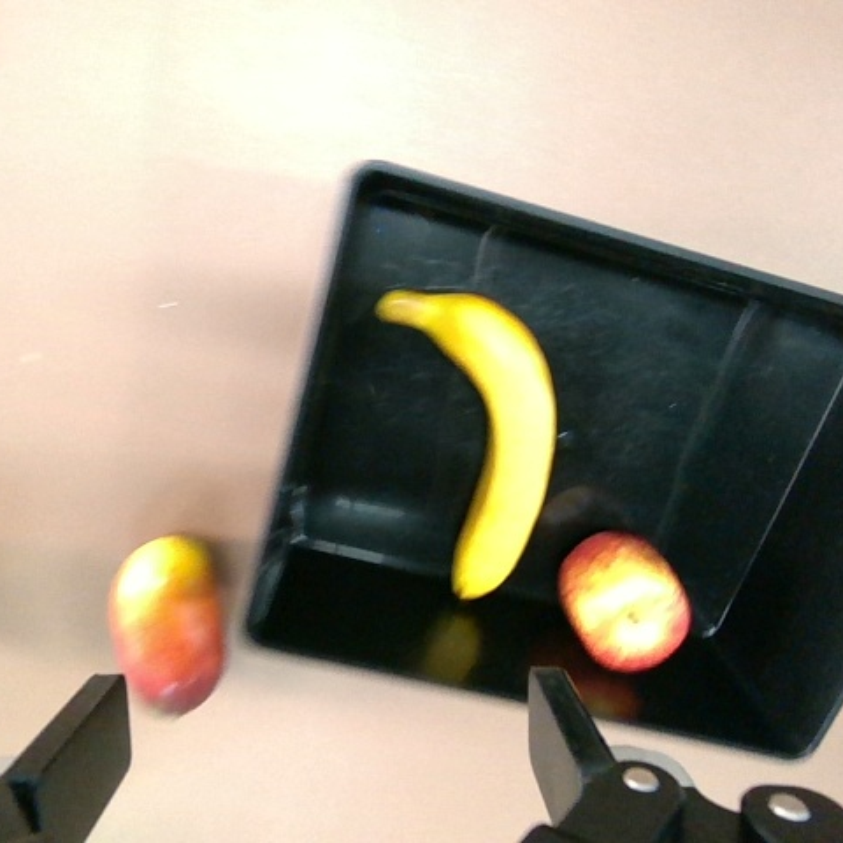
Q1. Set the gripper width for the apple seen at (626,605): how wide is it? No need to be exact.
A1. 6 centimeters

